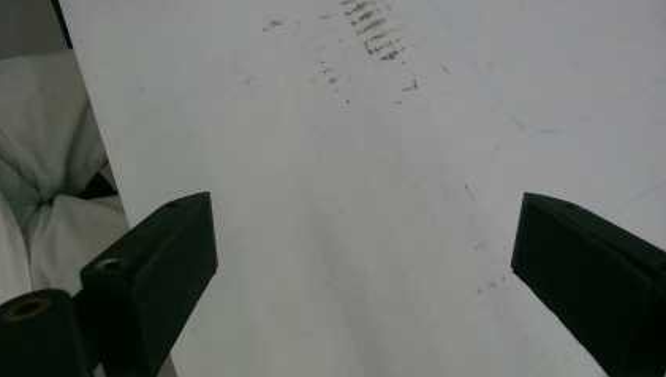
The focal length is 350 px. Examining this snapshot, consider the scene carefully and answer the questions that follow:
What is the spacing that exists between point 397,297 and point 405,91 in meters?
0.16

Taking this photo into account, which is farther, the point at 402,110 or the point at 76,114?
the point at 76,114

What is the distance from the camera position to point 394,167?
0.26 metres

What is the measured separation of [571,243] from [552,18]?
315 millimetres

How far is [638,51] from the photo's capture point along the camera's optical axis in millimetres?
297

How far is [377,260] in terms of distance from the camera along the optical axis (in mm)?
244

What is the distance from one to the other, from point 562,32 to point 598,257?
0.31m

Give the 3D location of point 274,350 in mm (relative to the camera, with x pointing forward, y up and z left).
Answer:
(226, -107, 39)

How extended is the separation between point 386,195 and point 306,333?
11.2cm

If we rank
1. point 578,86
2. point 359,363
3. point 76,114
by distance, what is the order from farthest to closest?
point 76,114 > point 578,86 > point 359,363

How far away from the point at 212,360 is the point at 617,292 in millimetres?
227

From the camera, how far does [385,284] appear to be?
0.785 feet

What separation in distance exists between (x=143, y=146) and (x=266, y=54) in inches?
4.83

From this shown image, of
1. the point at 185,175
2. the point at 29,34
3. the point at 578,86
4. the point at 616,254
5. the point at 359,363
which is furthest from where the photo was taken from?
the point at 29,34

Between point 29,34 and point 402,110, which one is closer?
point 402,110

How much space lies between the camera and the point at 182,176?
0.26m

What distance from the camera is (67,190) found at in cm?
43.2

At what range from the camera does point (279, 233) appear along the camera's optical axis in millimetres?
247

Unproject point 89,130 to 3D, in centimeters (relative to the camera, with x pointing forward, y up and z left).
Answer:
(41.5, 7.0, 29.7)

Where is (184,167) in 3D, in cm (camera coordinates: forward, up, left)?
(25.9, 1.6, 11.2)

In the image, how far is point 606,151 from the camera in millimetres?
270

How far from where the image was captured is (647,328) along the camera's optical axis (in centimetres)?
6.2

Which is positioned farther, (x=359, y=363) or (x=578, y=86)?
(x=578, y=86)
